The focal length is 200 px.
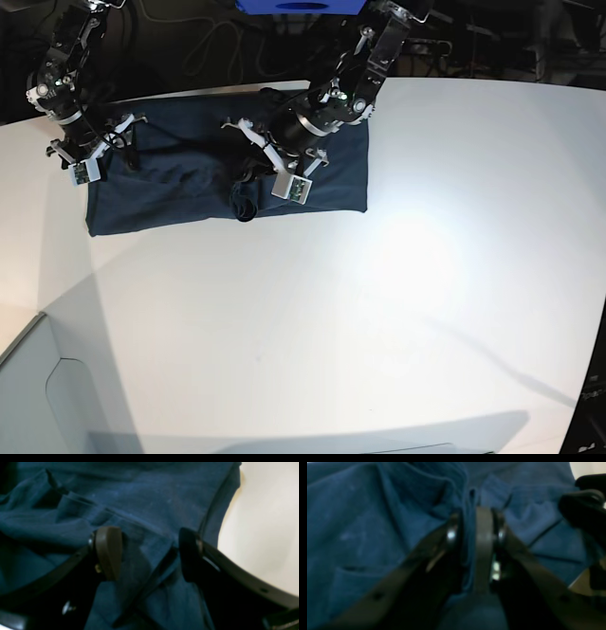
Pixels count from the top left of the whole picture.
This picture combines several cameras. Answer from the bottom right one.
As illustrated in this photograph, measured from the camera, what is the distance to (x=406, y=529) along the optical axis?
6.24 inches

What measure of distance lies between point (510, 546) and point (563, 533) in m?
0.188

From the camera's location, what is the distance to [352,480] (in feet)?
0.503

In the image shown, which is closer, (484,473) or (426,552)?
(426,552)

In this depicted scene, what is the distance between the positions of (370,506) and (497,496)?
5.09 inches

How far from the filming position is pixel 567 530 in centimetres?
24.3

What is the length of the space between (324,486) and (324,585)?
0.069 meters

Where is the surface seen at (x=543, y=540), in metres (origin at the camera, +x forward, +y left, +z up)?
(0.231, -0.102, 0.007)

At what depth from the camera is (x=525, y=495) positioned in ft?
0.763

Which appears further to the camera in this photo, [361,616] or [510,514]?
[510,514]

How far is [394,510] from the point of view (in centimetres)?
16.0

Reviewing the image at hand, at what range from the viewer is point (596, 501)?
222 millimetres

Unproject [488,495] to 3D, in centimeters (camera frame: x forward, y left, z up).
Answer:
(21.7, -3.6, 5.6)

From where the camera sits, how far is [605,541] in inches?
8.50

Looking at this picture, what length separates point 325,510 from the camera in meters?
0.144

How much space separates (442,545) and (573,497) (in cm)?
21.1

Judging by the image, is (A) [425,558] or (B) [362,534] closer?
(A) [425,558]
